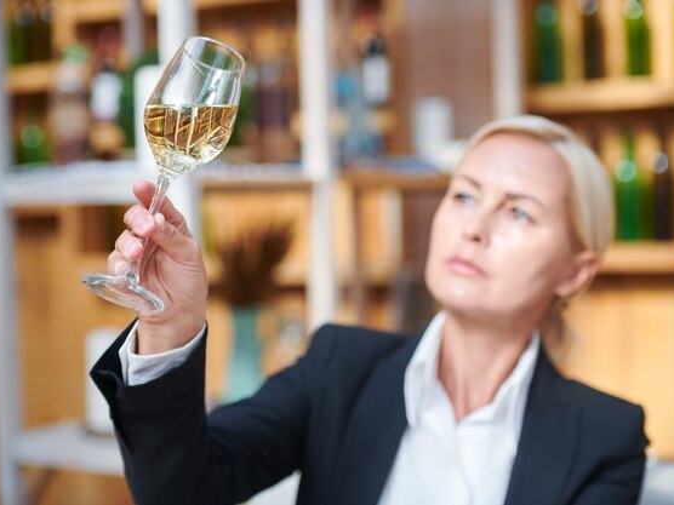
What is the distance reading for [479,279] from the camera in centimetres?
126

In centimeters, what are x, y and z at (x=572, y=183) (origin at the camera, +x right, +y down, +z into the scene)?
(33, -10, 135)

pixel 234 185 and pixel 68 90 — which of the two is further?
pixel 68 90

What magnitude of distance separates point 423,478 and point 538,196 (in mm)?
411

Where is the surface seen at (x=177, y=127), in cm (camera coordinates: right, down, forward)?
(-13, -10, 80)

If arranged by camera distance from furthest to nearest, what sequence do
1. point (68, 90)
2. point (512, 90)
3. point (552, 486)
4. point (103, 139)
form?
point (103, 139) > point (512, 90) > point (68, 90) > point (552, 486)

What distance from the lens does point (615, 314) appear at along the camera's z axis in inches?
107

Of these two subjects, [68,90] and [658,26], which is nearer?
[68,90]

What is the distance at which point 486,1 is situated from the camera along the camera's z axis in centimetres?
265

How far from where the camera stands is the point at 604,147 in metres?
2.70

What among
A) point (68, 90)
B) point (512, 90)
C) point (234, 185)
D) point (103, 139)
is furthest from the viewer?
point (103, 139)

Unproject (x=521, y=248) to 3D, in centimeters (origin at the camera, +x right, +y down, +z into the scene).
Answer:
(25, 0, 129)

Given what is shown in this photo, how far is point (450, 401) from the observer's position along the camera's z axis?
1.31 metres

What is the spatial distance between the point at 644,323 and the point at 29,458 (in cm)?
173

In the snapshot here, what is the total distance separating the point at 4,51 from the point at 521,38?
1455 millimetres

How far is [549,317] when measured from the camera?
148 cm

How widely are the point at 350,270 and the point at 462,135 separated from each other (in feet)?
1.60

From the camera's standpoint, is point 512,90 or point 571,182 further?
point 512,90

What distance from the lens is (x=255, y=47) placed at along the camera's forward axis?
2957 millimetres

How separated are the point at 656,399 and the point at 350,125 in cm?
123

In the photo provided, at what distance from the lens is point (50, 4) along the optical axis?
3.17 m

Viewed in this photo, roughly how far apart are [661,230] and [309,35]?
3.95ft

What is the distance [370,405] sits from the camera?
50.5 inches
